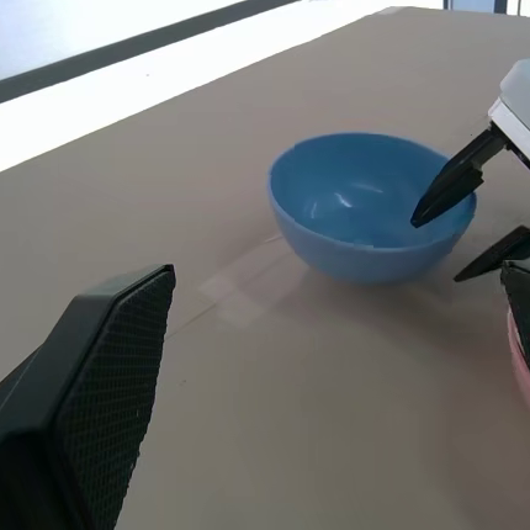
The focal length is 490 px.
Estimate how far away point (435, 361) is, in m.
0.266
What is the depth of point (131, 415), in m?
0.077
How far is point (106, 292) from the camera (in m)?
0.080
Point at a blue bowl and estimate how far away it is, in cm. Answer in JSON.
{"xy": [345, 191], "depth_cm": 37.9}
